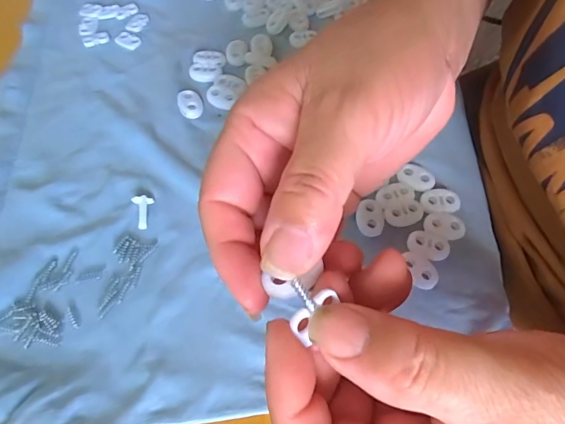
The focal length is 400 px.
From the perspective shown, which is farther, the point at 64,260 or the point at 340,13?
the point at 340,13

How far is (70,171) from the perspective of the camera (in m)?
0.241

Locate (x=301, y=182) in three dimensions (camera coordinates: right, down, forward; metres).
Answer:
(0.006, -0.009, 0.125)

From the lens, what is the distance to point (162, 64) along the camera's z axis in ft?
0.925

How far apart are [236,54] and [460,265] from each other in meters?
0.200

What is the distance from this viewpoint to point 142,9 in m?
0.312

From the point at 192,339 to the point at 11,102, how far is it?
0.649 feet

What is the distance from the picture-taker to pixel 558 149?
17.4cm

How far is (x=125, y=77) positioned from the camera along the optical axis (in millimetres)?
277

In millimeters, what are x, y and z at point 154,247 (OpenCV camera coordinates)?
(-68, 19, 217)

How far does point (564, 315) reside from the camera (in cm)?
20.0

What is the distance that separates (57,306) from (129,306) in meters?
0.035

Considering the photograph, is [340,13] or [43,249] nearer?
[43,249]

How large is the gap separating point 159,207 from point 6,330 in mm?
92

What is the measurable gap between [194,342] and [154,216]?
74 millimetres

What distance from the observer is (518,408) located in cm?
10.1

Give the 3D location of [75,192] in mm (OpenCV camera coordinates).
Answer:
(-119, -11, 233)

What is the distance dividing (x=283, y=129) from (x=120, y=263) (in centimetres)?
12.3

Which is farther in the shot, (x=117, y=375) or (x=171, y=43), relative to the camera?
(x=171, y=43)

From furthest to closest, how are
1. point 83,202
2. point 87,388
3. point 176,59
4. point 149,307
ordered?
1. point 176,59
2. point 83,202
3. point 149,307
4. point 87,388

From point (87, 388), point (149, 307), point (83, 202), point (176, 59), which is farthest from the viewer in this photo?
point (176, 59)

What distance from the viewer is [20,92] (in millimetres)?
265

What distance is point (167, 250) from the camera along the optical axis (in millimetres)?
217
